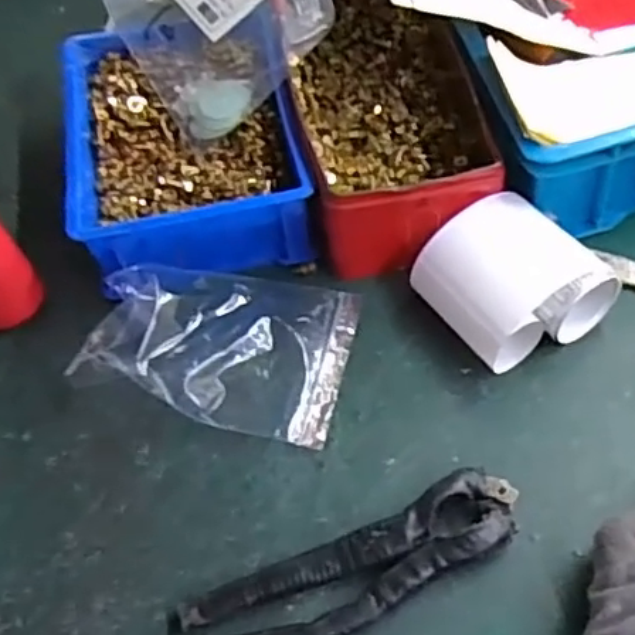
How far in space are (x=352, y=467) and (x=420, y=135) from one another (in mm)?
234

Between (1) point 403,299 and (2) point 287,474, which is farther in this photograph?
(1) point 403,299

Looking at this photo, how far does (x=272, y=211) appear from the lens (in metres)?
0.487

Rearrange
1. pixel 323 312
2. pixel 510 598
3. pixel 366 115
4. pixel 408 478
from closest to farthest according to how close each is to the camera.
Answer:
pixel 510 598 < pixel 408 478 < pixel 323 312 < pixel 366 115

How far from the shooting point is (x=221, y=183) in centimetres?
51.6

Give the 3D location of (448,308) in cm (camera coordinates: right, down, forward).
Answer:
(7.7, -0.5, 46.3)

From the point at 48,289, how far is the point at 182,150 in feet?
0.413

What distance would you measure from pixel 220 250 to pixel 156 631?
0.750ft

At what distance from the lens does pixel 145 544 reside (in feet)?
1.345

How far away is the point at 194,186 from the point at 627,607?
0.349 m

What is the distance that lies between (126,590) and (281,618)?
3.11 inches

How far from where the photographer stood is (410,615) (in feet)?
1.239

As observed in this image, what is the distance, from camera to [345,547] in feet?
1.289

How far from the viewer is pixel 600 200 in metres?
0.490

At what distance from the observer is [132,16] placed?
58.3cm

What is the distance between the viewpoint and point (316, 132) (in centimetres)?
54.4

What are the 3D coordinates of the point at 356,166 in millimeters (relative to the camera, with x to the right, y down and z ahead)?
(25, -96, 513)

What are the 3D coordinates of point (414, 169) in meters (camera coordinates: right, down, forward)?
(0.063, -0.095, 0.517)

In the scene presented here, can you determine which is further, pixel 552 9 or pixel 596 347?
pixel 552 9

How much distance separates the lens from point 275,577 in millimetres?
385

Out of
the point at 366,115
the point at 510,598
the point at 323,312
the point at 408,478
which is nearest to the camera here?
the point at 510,598

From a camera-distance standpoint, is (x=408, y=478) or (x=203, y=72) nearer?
(x=408, y=478)

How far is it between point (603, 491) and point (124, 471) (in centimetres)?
25.9
